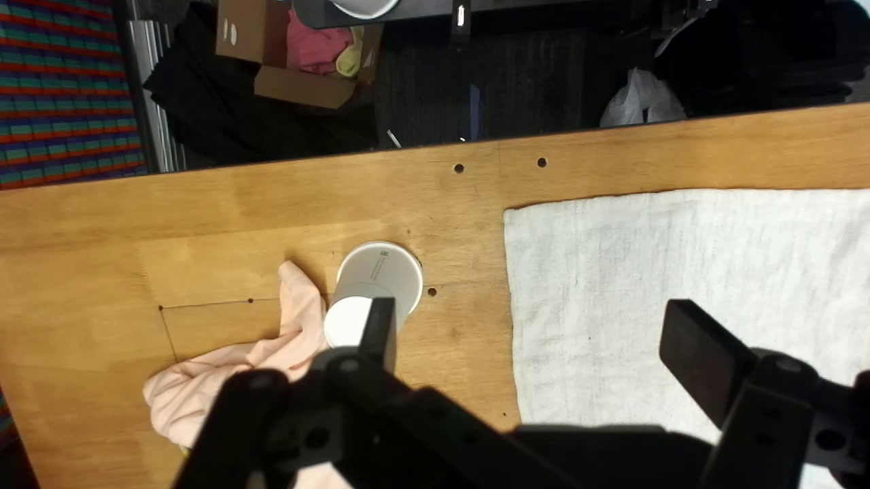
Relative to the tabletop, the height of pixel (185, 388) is 3.9 centimetres.
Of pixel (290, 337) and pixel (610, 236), pixel (290, 337) is higher.
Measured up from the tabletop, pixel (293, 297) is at 2.5 centimetres.
